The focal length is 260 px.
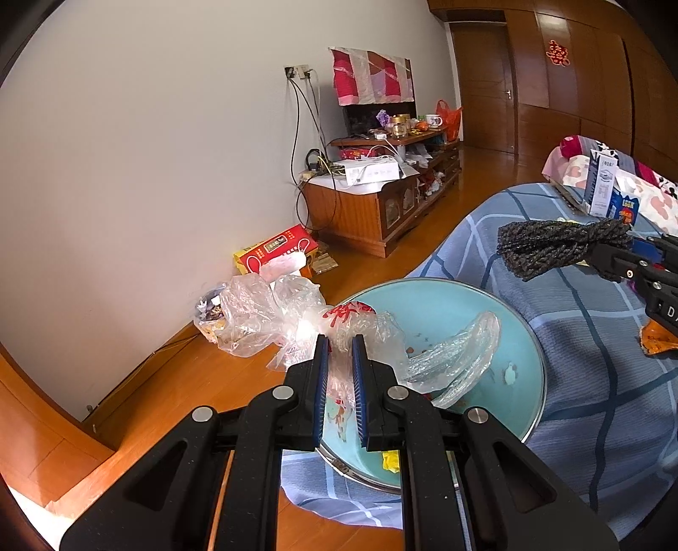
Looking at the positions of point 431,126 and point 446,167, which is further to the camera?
point 446,167

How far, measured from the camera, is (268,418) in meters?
0.064

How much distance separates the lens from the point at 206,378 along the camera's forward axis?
0.912m

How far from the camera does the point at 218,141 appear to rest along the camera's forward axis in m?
0.951

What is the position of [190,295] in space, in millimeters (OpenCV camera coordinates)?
(-692, 74, 1068)

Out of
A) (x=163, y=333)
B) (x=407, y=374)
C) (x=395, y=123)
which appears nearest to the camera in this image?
(x=407, y=374)

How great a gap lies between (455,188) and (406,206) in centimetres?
95.2

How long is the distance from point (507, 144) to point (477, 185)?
5.852 feet

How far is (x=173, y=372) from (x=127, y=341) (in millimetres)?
261

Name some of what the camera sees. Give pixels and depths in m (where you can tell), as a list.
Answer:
- TV cabinet (376,203): 1.154 m
- light blue round basin (448,305): 0.280 m
- red box (276,254): 1.097 m
- crumpled clear plastic bag (381,334)
- full trash bag (237,318): 0.139 m

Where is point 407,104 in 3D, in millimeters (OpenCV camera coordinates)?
(518, -1330, 1632)

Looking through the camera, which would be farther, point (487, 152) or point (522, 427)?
point (487, 152)

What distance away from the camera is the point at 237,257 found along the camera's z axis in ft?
3.704

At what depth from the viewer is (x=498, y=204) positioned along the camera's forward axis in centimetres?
37.0

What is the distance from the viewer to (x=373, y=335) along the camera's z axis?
0.123 meters

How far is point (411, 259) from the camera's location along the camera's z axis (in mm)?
1310

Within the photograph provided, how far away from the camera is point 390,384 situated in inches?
3.27

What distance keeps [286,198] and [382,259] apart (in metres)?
0.606
